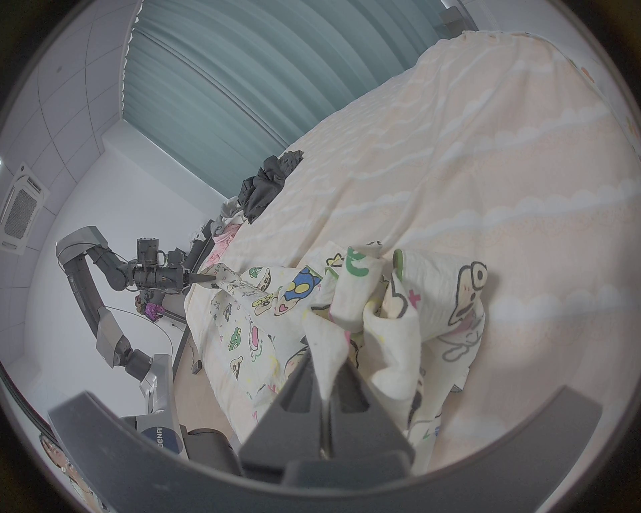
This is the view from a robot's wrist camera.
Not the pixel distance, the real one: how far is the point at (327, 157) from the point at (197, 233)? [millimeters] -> 2621 mm
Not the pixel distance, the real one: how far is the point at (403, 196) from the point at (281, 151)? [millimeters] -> 1830 mm
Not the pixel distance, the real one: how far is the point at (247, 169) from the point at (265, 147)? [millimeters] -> 476 mm
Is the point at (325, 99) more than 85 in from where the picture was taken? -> no
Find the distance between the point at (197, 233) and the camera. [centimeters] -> 228.1 cm
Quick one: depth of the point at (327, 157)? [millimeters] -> 464 mm
